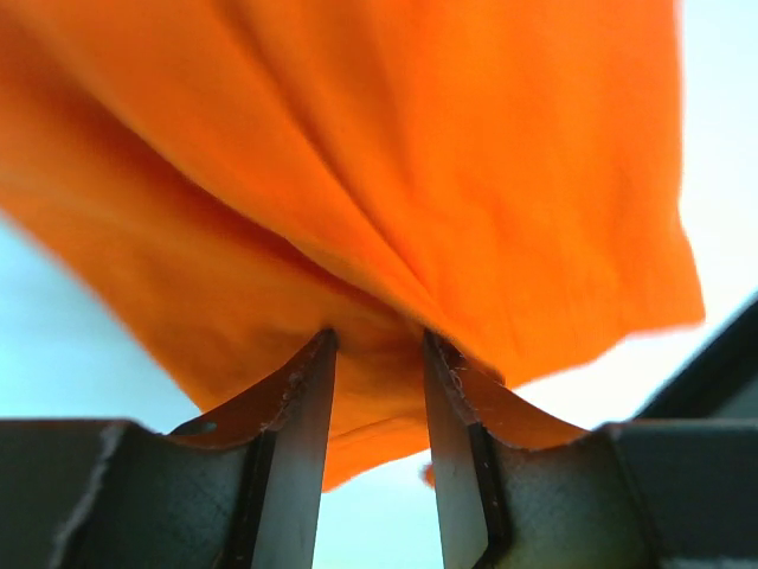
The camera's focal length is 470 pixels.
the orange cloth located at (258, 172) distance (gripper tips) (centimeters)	6.3
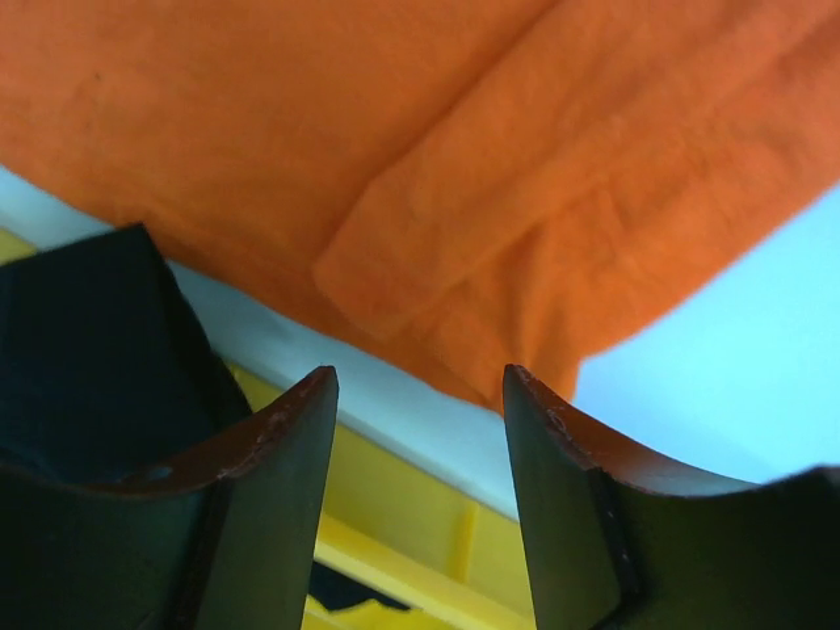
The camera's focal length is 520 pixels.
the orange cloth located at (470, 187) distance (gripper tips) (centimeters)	5.7
